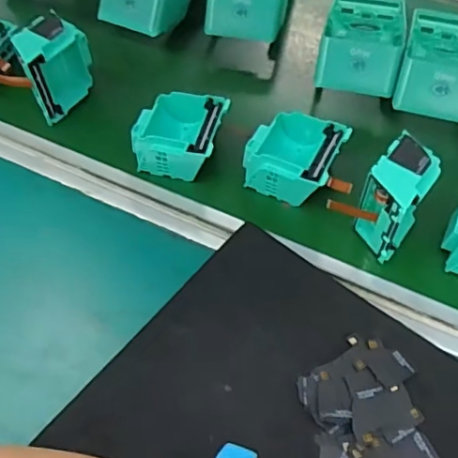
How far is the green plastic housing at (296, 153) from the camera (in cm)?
47.4
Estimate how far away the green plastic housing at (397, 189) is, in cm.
42.1
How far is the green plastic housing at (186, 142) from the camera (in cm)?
49.1
